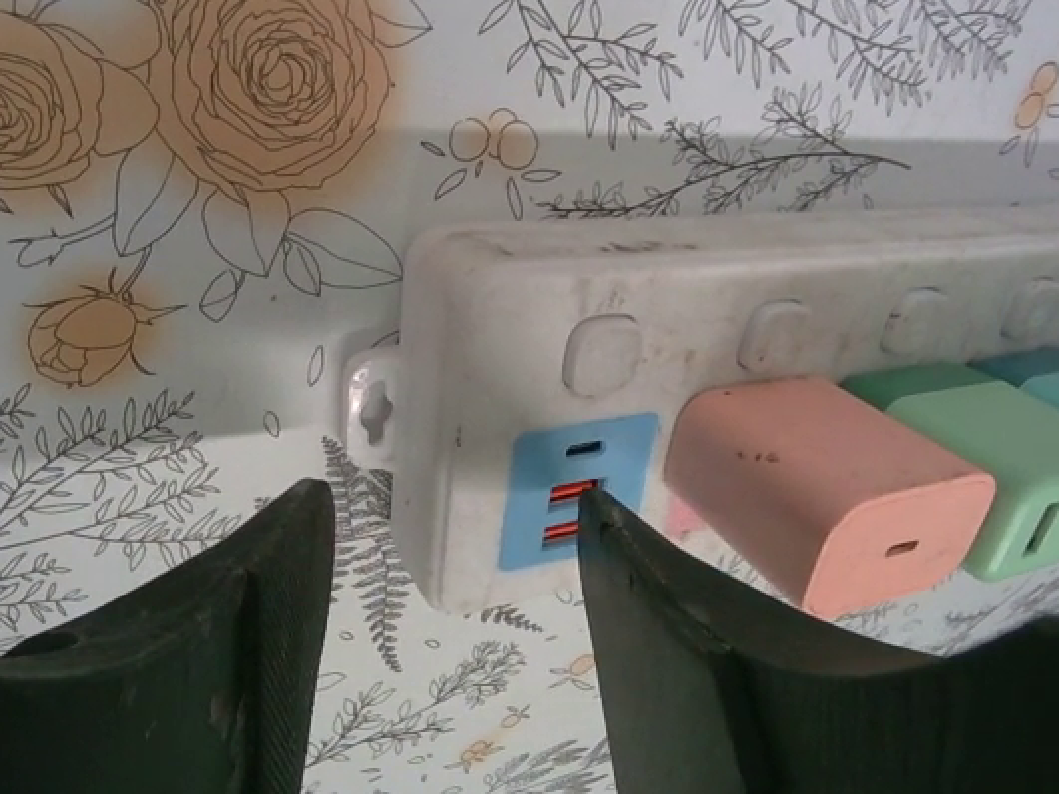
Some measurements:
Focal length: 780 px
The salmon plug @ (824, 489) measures 5.9 centimeters across.
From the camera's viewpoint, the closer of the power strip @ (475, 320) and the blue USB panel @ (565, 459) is the power strip.
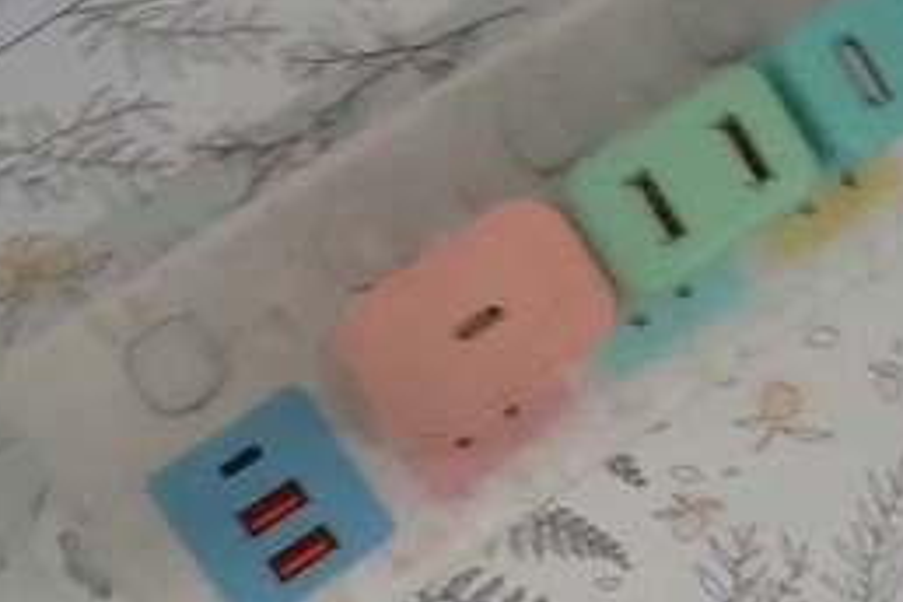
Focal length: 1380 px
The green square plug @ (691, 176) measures 2.5 centimeters across.
